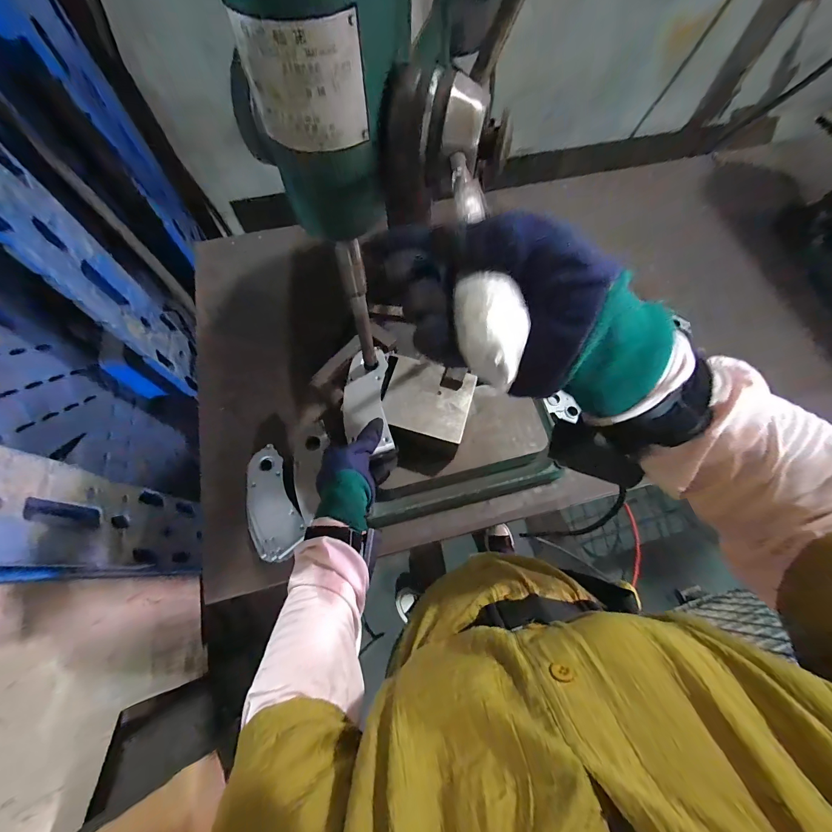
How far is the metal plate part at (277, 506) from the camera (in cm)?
58.3
